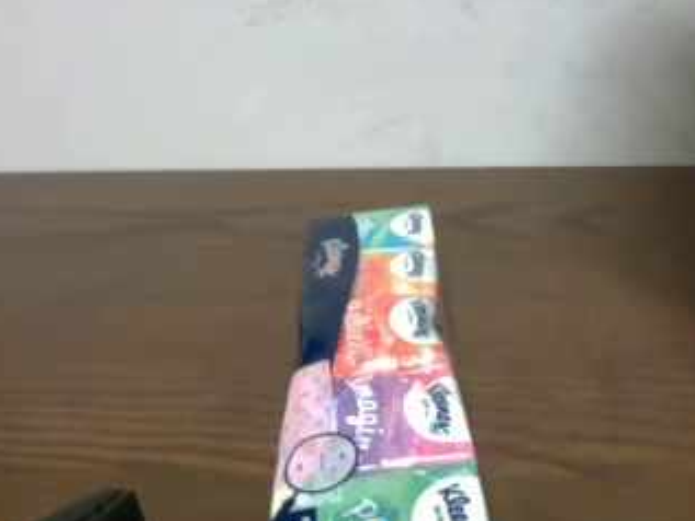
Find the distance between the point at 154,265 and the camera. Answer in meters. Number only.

0.525

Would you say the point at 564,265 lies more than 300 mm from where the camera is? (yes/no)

Yes.

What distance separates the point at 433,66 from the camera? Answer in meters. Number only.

0.582

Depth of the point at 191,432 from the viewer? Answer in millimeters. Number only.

368

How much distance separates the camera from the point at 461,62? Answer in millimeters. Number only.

574

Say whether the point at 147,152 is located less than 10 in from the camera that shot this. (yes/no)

No.

